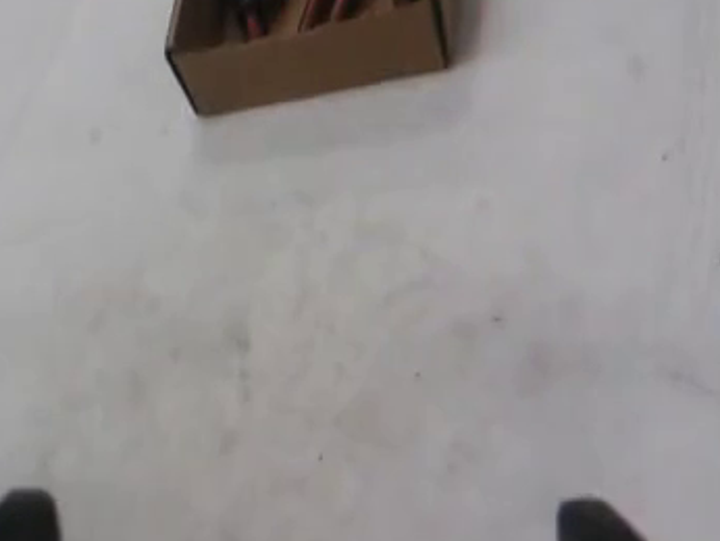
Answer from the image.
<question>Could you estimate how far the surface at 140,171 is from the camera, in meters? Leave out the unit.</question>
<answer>0.460</answer>
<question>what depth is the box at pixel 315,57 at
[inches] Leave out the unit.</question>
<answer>17.3</answer>
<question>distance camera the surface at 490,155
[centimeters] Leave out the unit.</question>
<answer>40.2</answer>
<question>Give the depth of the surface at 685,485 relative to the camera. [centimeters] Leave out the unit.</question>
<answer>32.4</answer>
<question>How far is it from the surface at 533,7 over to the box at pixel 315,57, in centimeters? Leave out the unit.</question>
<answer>9.5</answer>
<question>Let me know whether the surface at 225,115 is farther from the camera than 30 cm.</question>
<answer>yes</answer>
